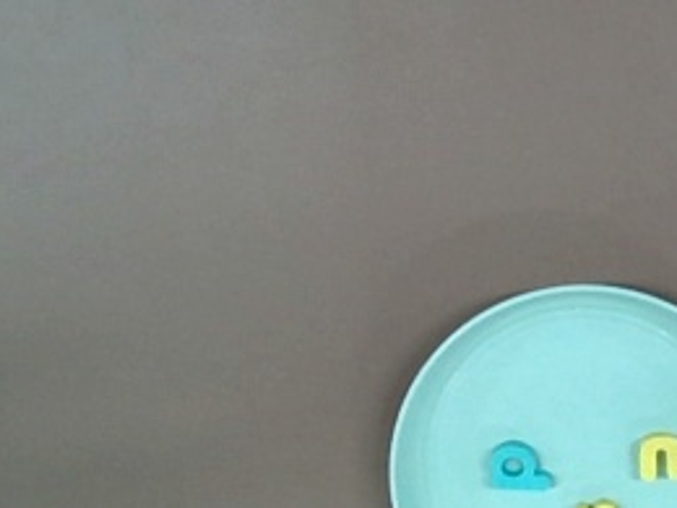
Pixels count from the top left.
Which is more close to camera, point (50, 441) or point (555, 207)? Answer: Point (555, 207).
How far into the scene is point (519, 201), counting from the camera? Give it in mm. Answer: 512 mm.
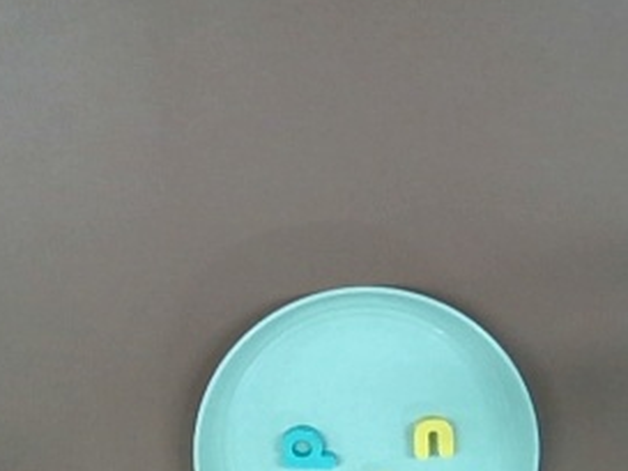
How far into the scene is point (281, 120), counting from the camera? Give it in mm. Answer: 514 mm.
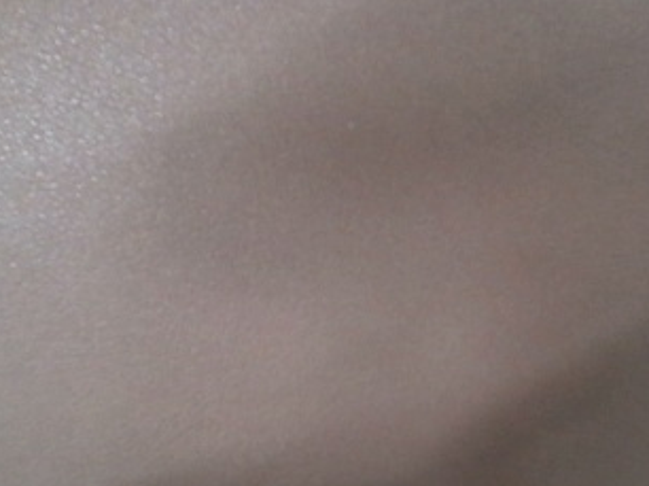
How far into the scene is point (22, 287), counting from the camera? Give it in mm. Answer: 143 mm.
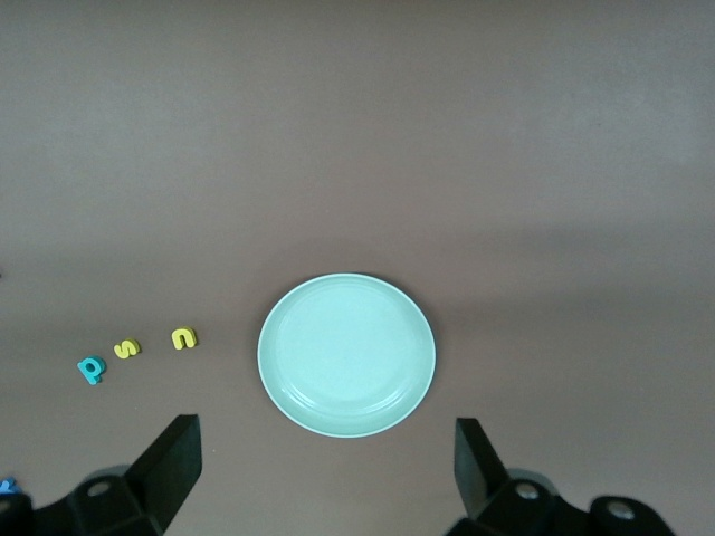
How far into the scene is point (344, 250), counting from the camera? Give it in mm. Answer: 480 mm.
